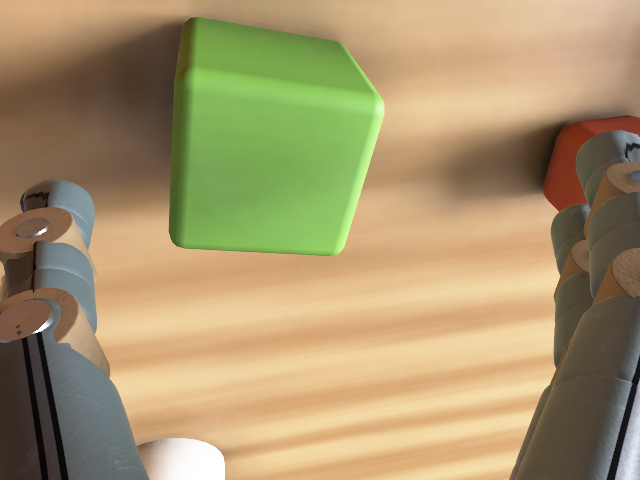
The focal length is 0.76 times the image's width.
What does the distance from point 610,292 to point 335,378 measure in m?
0.239

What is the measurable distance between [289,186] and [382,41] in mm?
73

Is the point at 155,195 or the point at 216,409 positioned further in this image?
the point at 216,409

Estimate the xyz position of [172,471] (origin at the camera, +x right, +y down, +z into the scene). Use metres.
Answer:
(-0.086, 0.135, 0.286)

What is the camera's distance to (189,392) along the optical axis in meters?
0.278

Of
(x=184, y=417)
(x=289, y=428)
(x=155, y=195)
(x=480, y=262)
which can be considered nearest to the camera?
(x=155, y=195)

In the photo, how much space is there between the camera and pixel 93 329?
9.1 cm

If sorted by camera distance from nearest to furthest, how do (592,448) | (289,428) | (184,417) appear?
(592,448) < (184,417) < (289,428)

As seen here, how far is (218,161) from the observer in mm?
132

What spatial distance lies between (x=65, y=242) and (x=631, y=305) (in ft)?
0.323

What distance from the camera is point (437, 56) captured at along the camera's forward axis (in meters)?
0.183

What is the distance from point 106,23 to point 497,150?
159 mm

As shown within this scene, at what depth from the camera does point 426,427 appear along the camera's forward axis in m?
0.350

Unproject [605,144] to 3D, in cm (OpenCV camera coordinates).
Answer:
(5.9, -2.0, 10.2)

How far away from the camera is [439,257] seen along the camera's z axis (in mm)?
248

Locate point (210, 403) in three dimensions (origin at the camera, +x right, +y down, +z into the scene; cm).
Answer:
(-6.4, 9.6, 28.8)

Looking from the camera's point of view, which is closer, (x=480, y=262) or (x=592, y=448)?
(x=592, y=448)

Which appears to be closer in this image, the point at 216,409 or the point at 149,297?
the point at 149,297

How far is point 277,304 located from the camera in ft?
0.813

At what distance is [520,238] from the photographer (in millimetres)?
250

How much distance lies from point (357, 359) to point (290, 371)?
4.0 centimetres

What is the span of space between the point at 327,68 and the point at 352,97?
18 mm

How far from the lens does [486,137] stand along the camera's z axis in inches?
8.22
